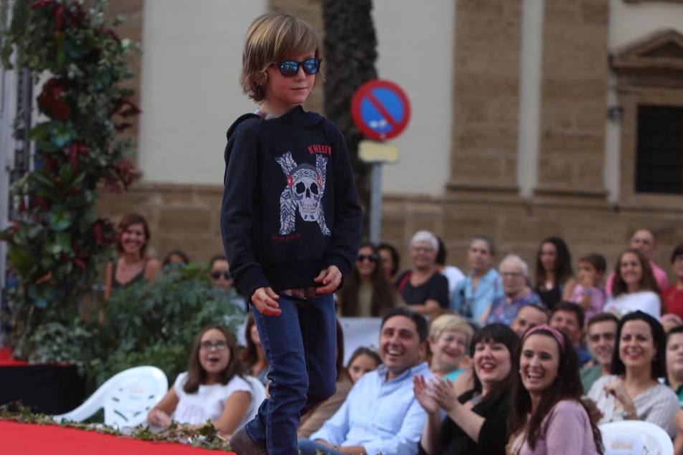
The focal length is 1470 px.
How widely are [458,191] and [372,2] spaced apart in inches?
124

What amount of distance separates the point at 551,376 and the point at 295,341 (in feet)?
6.52

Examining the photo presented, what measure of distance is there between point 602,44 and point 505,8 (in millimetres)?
1637

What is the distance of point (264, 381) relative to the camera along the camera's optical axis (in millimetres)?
9037

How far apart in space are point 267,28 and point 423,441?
3269mm

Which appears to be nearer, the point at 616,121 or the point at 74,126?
the point at 74,126

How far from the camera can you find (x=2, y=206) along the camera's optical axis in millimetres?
12519

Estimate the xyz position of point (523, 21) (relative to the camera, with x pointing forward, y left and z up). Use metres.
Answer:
(21.53, -2.66, 3.02)

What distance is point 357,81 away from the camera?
55.7 ft

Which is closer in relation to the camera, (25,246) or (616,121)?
(25,246)

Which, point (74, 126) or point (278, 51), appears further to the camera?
point (74, 126)

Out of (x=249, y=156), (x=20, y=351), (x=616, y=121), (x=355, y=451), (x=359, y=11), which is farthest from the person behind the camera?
(x=616, y=121)

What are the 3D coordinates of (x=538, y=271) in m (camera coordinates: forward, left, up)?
(12.78, -1.71, -0.38)

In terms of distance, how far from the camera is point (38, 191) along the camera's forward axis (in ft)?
36.1

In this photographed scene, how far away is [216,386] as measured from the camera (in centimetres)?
830

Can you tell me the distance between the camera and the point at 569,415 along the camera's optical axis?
6.23 metres

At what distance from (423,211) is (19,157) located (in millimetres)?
9656

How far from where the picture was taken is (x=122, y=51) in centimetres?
1100

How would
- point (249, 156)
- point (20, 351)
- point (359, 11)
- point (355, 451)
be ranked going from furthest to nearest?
1. point (359, 11)
2. point (20, 351)
3. point (355, 451)
4. point (249, 156)

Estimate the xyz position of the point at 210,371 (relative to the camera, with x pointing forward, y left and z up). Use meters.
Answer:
(8.30, 0.74, -0.81)

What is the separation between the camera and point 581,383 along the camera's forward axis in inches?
254

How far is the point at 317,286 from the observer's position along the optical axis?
4848 mm

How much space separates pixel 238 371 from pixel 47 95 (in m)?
3.46
